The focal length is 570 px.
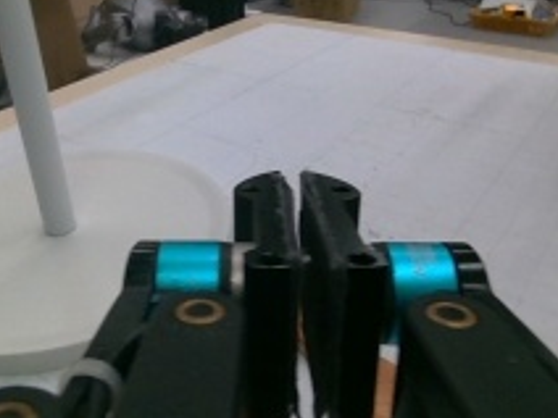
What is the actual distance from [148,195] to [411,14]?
3.302m

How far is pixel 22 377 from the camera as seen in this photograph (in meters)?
0.257

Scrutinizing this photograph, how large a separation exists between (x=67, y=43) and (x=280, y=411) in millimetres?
2548

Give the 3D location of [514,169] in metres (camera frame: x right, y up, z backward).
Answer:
(0.168, 0.029, -0.423)

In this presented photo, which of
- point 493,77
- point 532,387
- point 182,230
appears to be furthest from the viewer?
point 493,77

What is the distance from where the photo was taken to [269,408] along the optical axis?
0.076 m

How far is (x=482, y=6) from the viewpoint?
306.6 cm

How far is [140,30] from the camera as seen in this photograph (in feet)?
8.579

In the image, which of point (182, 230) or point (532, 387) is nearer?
point (532, 387)

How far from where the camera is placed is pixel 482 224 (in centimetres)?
36.2

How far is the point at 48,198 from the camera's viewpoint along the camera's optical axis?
0.319 metres

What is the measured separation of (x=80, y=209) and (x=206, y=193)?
8.2 centimetres

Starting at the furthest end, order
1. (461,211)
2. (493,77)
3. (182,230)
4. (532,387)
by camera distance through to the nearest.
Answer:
(493,77) > (461,211) > (182,230) > (532,387)

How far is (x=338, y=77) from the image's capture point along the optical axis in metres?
0.592

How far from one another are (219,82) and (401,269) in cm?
52.8

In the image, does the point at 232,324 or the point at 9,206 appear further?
the point at 9,206

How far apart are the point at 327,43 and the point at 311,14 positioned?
8.749 ft

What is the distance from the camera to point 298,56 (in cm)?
65.1

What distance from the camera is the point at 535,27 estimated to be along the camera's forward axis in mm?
2910

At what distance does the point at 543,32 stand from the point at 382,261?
324.9cm

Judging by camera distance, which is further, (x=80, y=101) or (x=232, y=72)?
(x=232, y=72)

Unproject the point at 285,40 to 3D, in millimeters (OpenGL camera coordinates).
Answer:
(7, 209, -705)

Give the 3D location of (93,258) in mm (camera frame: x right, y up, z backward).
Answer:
(-105, -28, -315)
